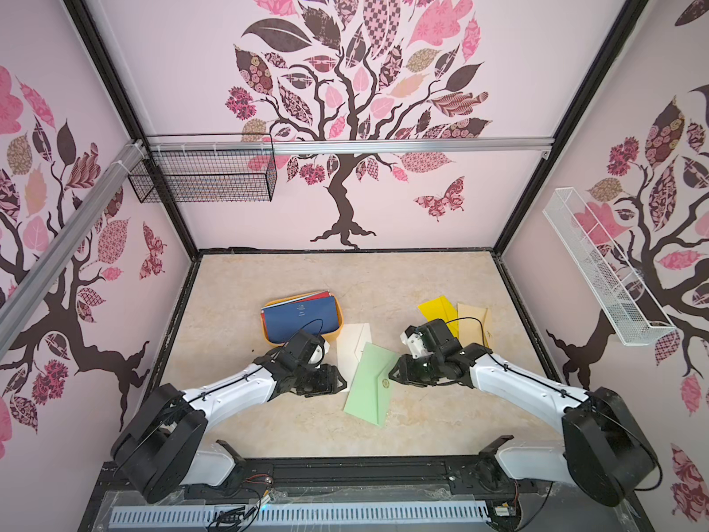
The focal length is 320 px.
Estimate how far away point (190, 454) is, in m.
0.450
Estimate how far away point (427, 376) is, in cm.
74.1
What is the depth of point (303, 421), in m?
0.845
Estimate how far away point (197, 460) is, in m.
0.518
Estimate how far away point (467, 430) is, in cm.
82.8
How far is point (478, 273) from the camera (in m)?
1.185
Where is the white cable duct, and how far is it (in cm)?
(240, 518), 68.8 cm
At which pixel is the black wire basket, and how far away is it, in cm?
(154, 179), 100.0 cm
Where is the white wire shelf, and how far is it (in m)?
(598, 265), 0.821 m
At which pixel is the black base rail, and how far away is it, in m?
(453, 480), 0.744 m
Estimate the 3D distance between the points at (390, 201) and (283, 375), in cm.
74.9
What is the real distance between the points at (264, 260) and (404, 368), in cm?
68.7
